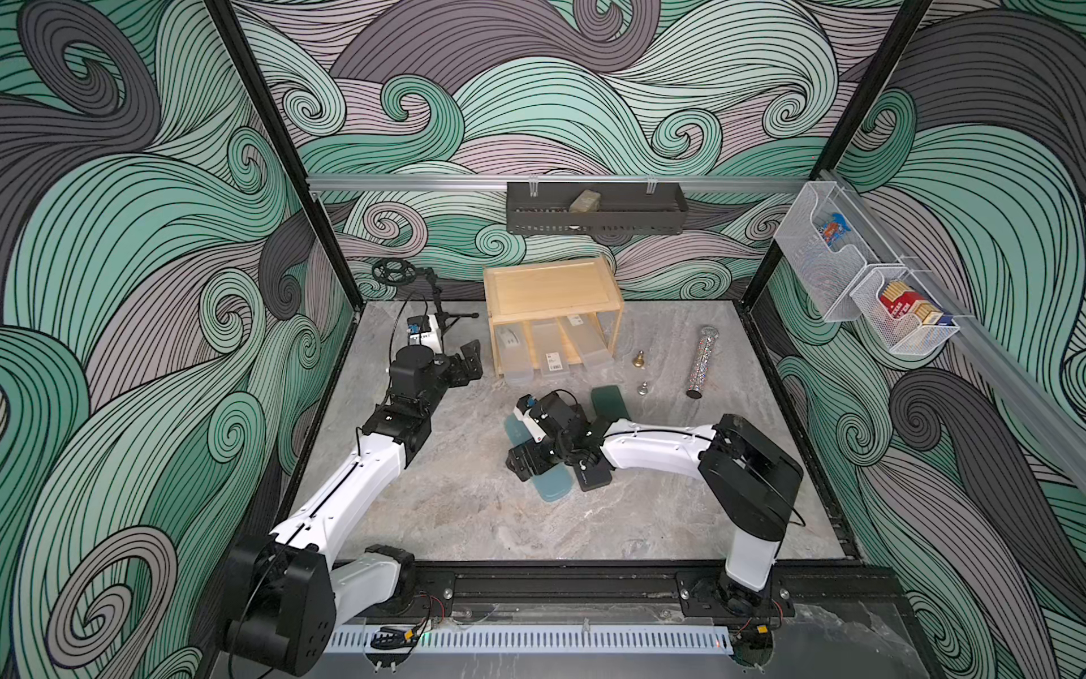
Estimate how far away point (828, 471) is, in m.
0.944
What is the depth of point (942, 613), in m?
0.687
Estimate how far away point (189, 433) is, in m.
0.667
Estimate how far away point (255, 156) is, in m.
0.832
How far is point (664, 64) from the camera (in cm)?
80.6
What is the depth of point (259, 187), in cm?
84.4
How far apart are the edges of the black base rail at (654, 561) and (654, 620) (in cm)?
9.5
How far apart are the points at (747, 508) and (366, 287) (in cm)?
113.2
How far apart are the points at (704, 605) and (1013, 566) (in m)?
0.435
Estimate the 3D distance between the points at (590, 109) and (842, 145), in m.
0.549
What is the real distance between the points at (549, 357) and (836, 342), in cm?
65.4
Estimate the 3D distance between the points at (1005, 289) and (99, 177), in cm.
125.4
